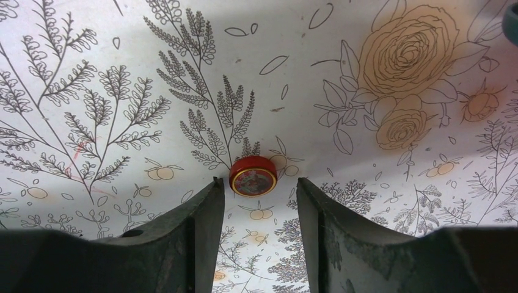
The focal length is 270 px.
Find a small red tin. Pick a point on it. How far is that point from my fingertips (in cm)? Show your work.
Where the fingertips would meet: pixel (260, 182), depth ≈ 14.9 cm
Small red tin: pixel (252, 171), depth ≈ 13.5 cm
Ahead = object depth - fingertip depth = 13.5 - 14.9 = -1.4 cm
Right of the fingertips ≈ -0.4 cm
Down from the fingertips ≈ -0.7 cm
Distance = √(ahead² + right² + down²) = √((-1.4)² + (-0.4)² + (-0.7)²) = 1.6 cm
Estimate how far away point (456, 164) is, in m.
0.161
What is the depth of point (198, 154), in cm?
13.4
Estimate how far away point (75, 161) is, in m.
0.129
